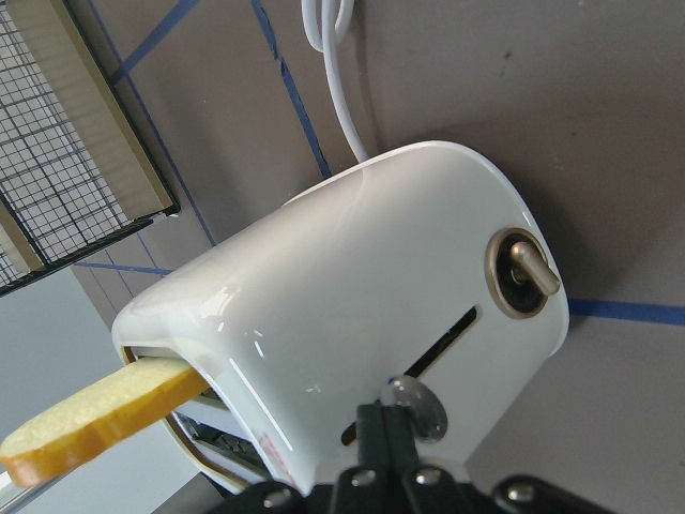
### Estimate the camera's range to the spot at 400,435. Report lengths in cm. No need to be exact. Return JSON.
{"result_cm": 14}

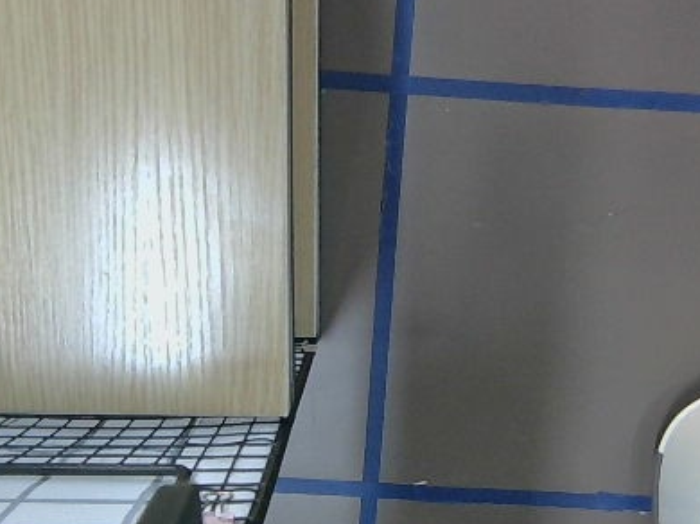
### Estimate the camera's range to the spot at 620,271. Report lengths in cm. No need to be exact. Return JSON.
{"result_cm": 47}

